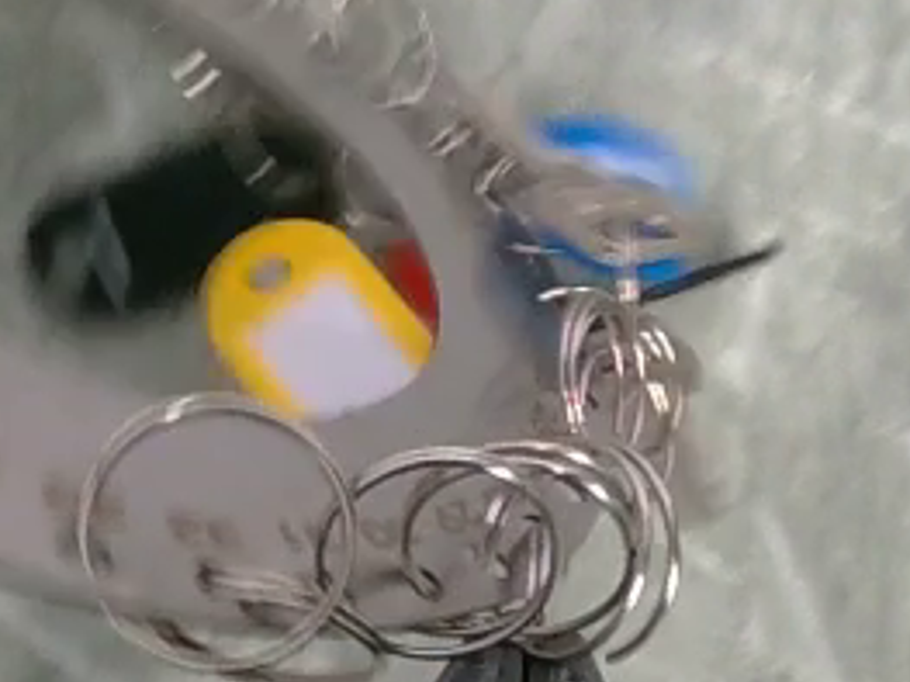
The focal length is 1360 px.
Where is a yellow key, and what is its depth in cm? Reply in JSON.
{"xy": [313, 334], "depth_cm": 18.2}
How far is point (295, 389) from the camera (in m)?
0.181
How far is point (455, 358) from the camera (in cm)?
19.1
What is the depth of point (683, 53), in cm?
25.2
